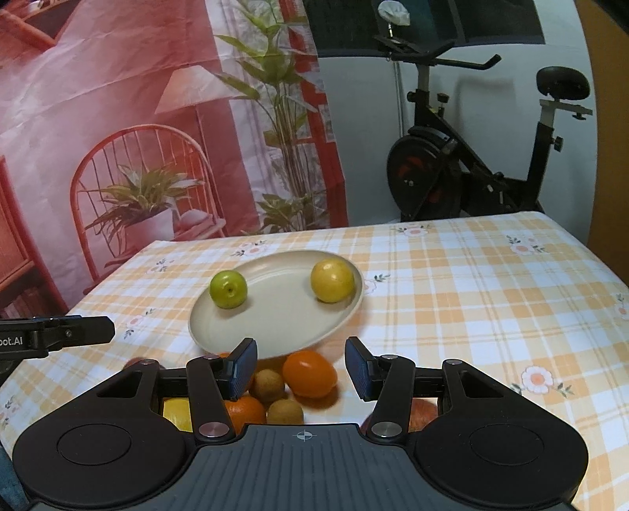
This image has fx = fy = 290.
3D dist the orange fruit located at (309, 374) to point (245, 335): 112 millimeters
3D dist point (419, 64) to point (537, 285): 1135 millimeters
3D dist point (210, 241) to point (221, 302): 299 millimeters
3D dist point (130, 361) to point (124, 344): 48 millimeters
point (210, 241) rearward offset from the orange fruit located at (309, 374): 386 millimeters
